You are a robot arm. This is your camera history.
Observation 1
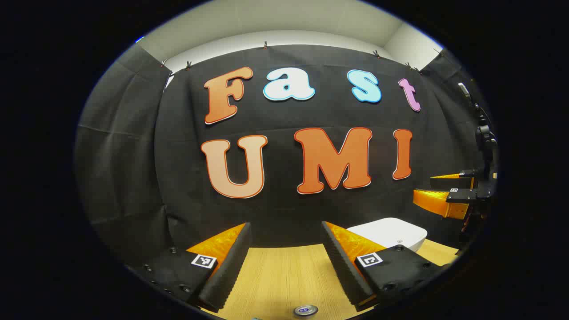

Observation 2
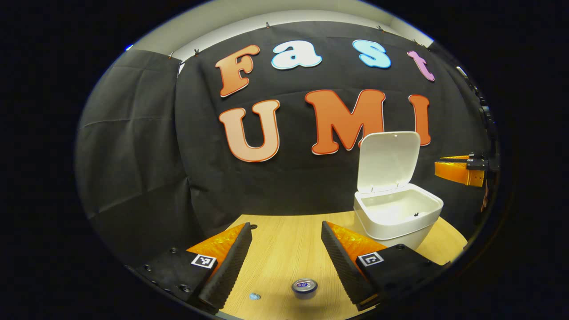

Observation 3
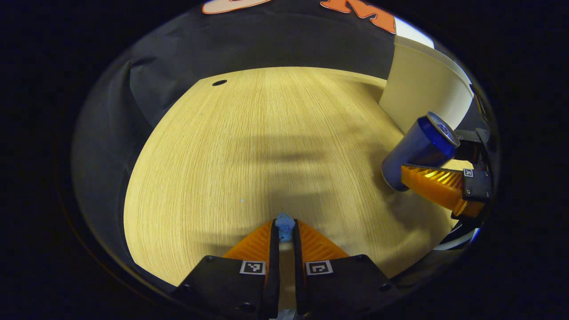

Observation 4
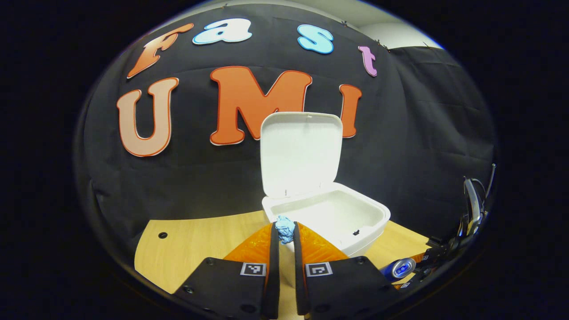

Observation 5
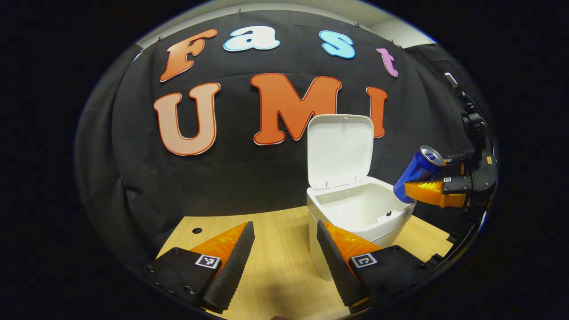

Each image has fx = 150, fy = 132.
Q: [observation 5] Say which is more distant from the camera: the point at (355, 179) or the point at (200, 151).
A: the point at (200, 151)
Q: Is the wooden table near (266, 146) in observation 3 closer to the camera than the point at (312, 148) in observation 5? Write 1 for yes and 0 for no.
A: 1
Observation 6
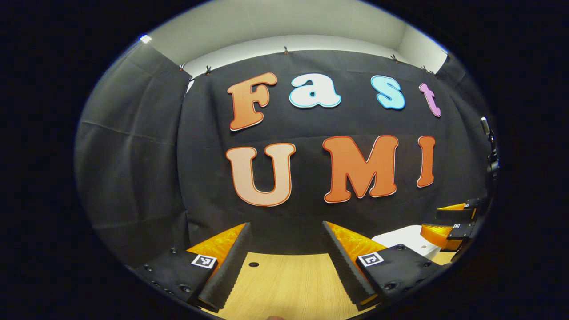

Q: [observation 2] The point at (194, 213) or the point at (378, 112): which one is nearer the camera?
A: the point at (378, 112)
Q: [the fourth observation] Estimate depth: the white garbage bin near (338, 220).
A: roughly 36.9cm
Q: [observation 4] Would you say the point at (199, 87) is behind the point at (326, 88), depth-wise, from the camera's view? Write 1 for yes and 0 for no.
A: 0
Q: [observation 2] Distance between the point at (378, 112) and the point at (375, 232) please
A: roughly 50.9cm
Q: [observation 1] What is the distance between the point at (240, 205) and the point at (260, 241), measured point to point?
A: roughly 23.2cm
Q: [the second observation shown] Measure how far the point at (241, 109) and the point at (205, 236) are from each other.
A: roughly 87.7cm
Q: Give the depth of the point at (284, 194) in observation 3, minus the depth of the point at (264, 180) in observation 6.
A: -23.3cm
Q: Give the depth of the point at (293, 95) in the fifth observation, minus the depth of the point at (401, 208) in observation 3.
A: 38.0cm
